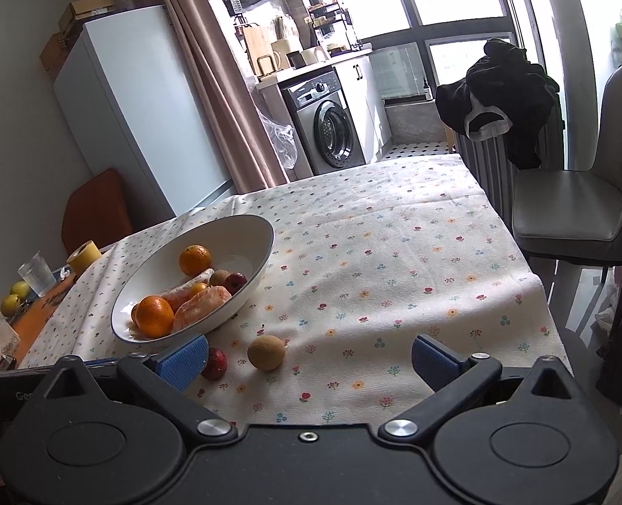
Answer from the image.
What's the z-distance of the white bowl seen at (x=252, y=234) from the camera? The depth is 13.9 inches.
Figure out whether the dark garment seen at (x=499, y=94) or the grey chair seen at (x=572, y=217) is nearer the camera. Should be the grey chair.
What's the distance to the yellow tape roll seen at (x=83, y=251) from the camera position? It's roughly 21.7 inches from the lens.
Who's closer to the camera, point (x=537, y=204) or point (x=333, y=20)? Point (x=537, y=204), by the look of it.
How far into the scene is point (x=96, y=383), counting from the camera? 2.5 inches, roughly.
